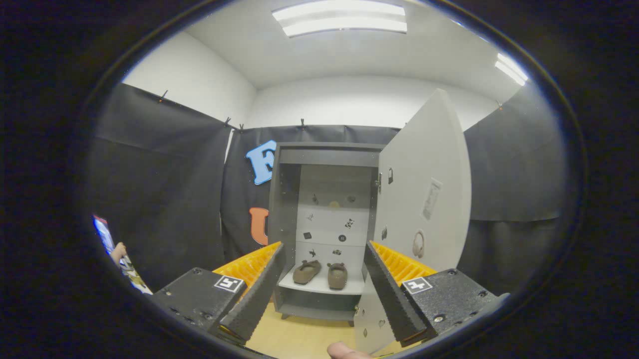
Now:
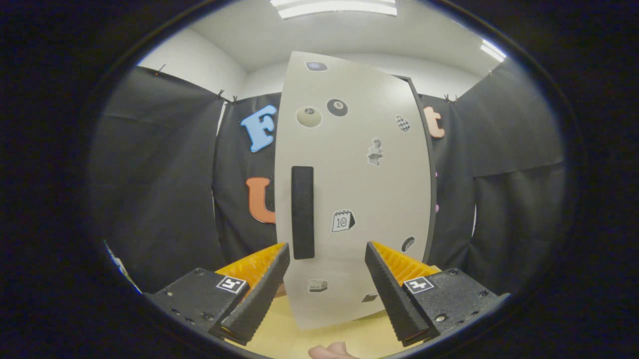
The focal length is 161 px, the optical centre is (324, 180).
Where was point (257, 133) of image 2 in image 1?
[260, 167]
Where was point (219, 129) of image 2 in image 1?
[227, 157]
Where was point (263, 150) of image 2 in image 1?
[265, 184]
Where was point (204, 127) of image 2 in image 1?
[212, 155]
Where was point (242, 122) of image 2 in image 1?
[247, 154]
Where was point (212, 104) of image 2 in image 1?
[220, 133]
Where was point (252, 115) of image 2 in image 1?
[256, 148]
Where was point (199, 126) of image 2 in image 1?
[208, 155]
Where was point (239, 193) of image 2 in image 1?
[243, 217]
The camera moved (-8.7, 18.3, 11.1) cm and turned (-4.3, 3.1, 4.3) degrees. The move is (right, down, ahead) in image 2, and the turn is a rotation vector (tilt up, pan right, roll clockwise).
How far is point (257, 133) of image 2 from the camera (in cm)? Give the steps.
In image 1: (260, 167)
Lens distortion: too large to triangulate
Depth by eye ≈ 91.4 cm
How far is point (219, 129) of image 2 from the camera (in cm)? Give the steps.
In image 1: (227, 157)
Lens distortion: too large to triangulate
Depth by eye ≈ 89.5 cm
